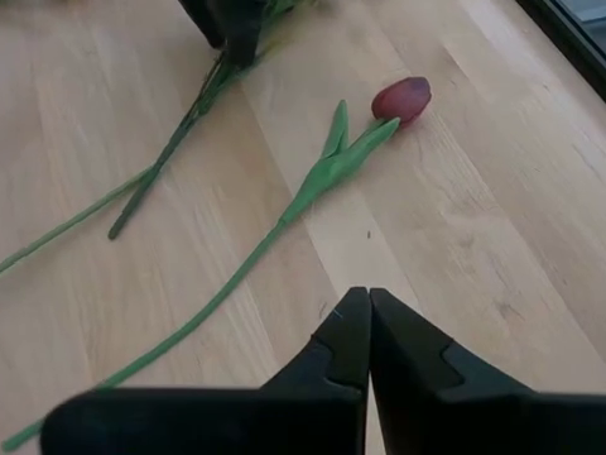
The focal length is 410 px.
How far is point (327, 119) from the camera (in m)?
0.311
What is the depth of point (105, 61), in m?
0.308
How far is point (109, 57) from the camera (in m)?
0.310
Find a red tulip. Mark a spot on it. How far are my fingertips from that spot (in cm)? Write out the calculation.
Where the fingertips would meet: pixel (369, 299), depth ≈ 10.9 cm
Red tulip: pixel (402, 100), depth ≈ 29.3 cm
Forward = object depth - fingertip depth = 29.3 - 10.9 = 18.4 cm
Right of the fingertips ≈ 4.2 cm
Down from the fingertips ≈ -11.2 cm
Straight-line distance = √(forward² + right² + down²) = √(18.4² + 4.2² + (-11.2)²) = 21.9 cm
